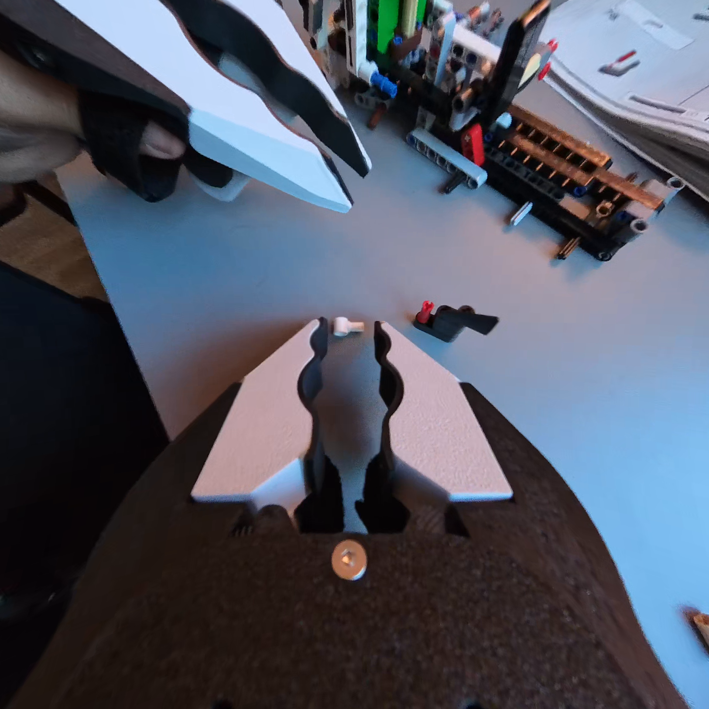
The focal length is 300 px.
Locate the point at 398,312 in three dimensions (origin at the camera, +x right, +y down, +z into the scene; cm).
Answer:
(2.4, -2.3, 16.1)

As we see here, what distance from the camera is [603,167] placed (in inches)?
6.01

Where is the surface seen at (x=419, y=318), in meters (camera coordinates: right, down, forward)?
(0.033, -0.018, 0.148)

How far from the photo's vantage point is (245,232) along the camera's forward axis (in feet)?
0.581

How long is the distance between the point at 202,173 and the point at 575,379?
7.95 inches

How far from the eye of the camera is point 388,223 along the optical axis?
0.573 feet

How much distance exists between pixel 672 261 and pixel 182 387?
0.271 meters

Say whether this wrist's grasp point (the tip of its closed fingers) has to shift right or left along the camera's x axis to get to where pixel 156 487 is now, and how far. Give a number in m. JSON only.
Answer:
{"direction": "left", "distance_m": 0.042}

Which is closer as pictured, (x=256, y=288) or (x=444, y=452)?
(x=444, y=452)

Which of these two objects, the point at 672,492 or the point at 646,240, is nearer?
the point at 672,492

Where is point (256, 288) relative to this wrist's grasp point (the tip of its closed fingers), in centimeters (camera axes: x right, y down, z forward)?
(-5.4, -2.2, 1.6)

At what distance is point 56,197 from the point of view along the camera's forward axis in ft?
1.872

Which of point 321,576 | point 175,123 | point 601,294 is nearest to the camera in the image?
point 321,576

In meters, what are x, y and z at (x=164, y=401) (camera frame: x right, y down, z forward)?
(-0.098, 0.025, 0.154)

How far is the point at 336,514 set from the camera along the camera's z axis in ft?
0.453

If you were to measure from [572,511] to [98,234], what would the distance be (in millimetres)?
255

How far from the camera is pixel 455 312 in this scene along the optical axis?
0.409 ft

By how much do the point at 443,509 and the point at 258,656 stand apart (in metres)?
0.040

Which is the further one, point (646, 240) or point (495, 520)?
point (646, 240)

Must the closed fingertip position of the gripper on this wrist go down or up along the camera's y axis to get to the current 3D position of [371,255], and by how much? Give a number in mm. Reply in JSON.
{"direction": "up", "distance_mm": 42}

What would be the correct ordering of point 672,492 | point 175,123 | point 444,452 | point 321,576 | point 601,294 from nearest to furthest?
point 321,576, point 444,452, point 175,123, point 672,492, point 601,294

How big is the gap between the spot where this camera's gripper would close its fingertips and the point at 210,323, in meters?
0.079

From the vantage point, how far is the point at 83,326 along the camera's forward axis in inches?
7.24

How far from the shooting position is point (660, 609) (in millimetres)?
124

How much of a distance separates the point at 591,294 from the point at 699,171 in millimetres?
90

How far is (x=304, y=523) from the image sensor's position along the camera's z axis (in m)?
0.137

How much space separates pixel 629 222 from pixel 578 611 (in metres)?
0.175
